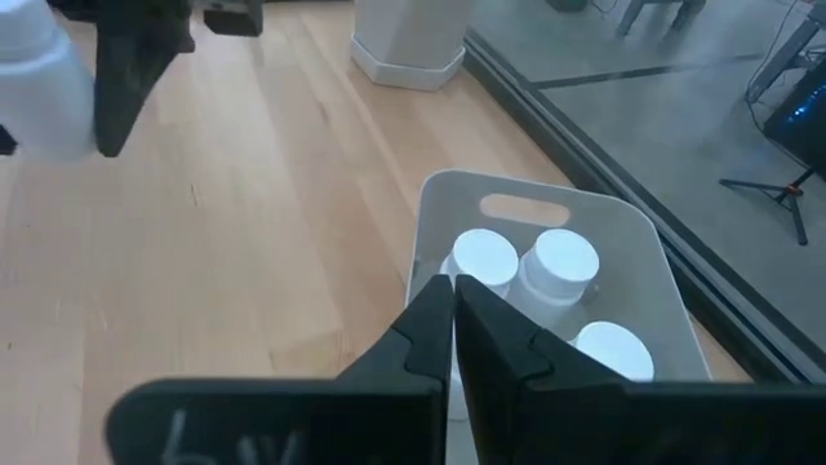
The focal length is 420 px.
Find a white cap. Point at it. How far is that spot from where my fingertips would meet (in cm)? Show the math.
Where the fingertips would meet: pixel (451, 303), depth ≈ 10.9 cm
White cap: pixel (607, 341), depth ≈ 20.0 cm
Forward = object depth - fingertip depth = 20.0 - 10.9 = 9.1 cm
Right of the fingertips ≈ 8.4 cm
Down from the fingertips ≈ 3.4 cm
Straight-line distance = sqrt(forward^2 + right^2 + down^2) = sqrt(9.1^2 + 8.4^2 + 3.4^2) = 12.8 cm
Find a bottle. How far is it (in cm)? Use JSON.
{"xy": [47, 82], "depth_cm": 16.7}
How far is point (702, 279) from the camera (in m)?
0.314
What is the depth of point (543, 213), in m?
0.360
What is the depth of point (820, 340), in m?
1.483
